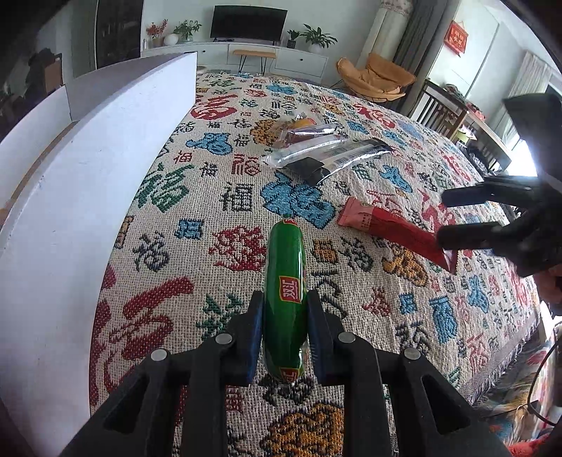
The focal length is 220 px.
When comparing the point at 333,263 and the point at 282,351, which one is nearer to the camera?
the point at 282,351

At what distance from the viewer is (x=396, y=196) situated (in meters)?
0.257

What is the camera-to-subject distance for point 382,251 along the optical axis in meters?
0.199

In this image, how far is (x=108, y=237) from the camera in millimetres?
135

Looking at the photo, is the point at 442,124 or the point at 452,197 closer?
the point at 452,197

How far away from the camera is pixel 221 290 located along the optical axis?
0.491 feet

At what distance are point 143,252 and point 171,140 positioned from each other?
167 millimetres

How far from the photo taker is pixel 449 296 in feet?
0.623

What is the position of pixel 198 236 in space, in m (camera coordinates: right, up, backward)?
(-0.071, 0.004, -0.170)

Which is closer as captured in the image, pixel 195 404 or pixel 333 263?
pixel 195 404

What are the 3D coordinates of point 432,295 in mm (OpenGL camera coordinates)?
(154, -56, -183)

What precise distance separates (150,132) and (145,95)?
45 mm

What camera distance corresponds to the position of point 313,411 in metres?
0.113

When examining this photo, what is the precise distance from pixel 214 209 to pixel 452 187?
442mm

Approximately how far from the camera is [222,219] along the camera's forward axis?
0.183 meters

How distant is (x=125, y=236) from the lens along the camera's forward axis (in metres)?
0.152

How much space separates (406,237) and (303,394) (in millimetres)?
162

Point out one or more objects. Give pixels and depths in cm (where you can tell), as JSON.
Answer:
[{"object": "white box", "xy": [87, 210]}, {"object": "green sausage stick", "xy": [283, 281], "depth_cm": 11.7}, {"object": "patterned cloth", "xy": [456, 316], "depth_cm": 17.7}]
